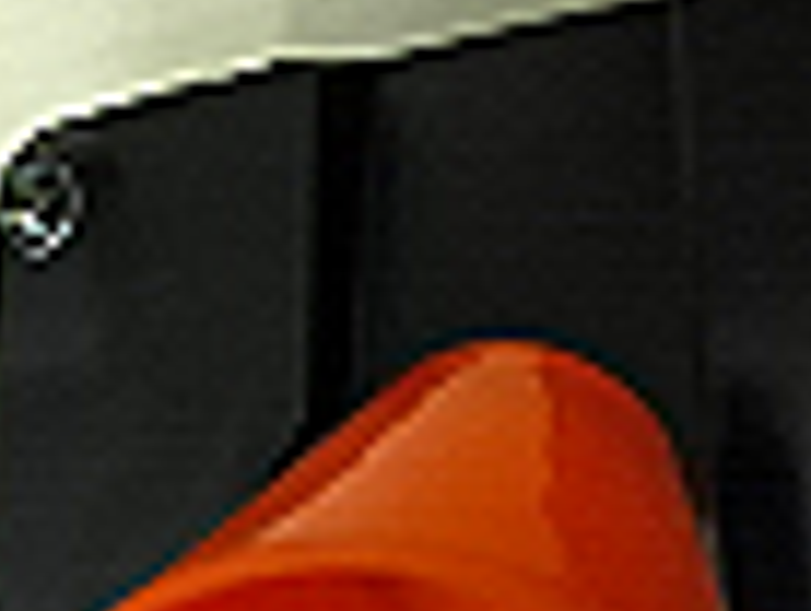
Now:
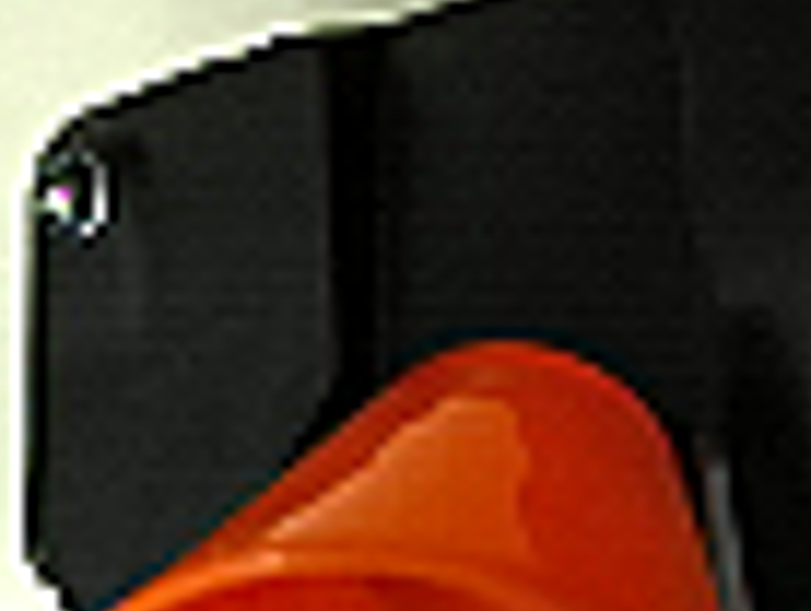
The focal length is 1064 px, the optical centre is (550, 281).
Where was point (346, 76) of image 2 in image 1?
[335, 108]
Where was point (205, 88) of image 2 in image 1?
[185, 110]
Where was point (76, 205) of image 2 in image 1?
[41, 217]
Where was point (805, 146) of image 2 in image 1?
[804, 210]
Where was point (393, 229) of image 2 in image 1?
[374, 265]
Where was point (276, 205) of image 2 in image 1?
[255, 233]
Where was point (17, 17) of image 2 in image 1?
out of view
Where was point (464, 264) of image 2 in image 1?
[445, 305]
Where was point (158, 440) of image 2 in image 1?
[111, 468]
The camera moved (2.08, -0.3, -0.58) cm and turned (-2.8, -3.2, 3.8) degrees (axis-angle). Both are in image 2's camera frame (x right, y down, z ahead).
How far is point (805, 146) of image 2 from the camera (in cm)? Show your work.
Same point in image 1: (804, 210)
Lens distortion: small
Corrected for the turn = (804, 210) rotated by (2.8, 3.2, -3.8) degrees = (862, 137)
Shift in x = 862 - 805 = 57 px
Pixels from centre = 862 - 550 = 312 px
Depth = (focal length · move right - pixels from centre · move ahead) / shift = (1064 · 2.08 - 312 · (-0.58)) / 57 = (2213.12 - (-180.96)) / 57 = 2394.08 / 57 = 42.0 cm
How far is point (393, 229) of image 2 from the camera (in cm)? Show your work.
Same point in image 1: (374, 265)
Lens distortion: small
Corrected for the turn = (374, 265) rotated by (2.8, 3.2, -3.8) degrees = (432, 223)
Shift in x = 432 - 393 = 39 px
Pixels from centre = 432 - 550 = -118 px
Depth = (focal length · move right - pixels from centre · move ahead) / shift = (1064 · 2.08 - (-118) · (-0.58)) / 39 = (2213.12 - 68.44) / 39 = 2144.68 / 39 = 55.0 cm
